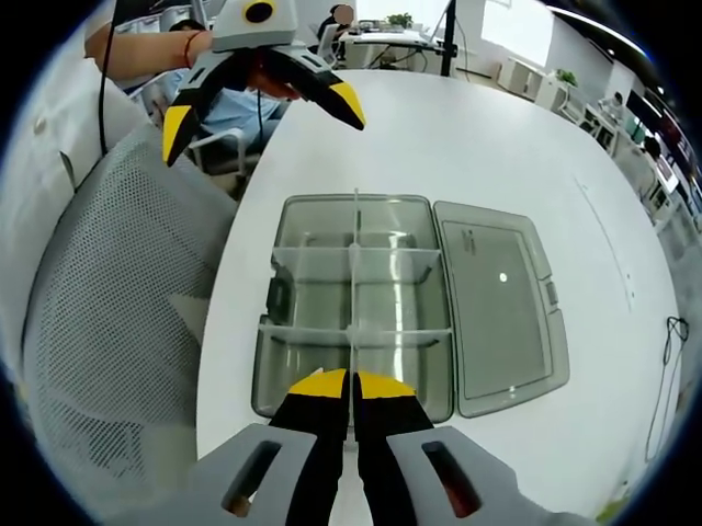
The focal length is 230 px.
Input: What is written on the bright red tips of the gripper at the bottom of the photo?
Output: The gripper's tips are yellow, not red, and no writing can be seen on them.
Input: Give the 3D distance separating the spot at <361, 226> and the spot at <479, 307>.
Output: ~4.7in
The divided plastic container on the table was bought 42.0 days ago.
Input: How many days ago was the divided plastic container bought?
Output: It was bought 42.0 days ago.
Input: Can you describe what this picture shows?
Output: A fisheye view of an office shows an open, divided plastic container on a white table, with one gripper in front of it, another held in a hand nearby, and people in the background.
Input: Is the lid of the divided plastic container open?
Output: Yes, the lid is open and lying flat on the table.
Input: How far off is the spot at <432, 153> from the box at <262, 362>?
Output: ~11.9in
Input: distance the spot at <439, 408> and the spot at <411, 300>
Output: ~3.5in
